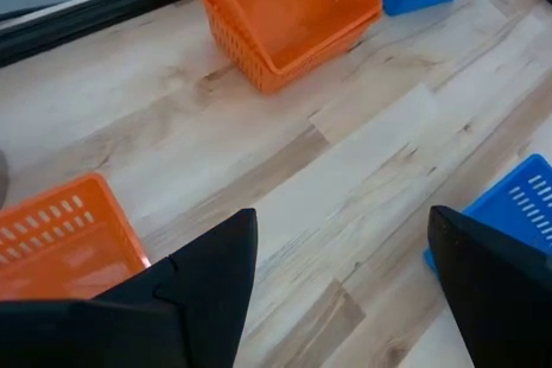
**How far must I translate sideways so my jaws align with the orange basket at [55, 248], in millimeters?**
196 millimeters to the left

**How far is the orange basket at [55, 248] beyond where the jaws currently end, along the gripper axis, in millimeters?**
roughly 144 millimeters

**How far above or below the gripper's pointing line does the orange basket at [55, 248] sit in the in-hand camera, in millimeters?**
103 millimeters down

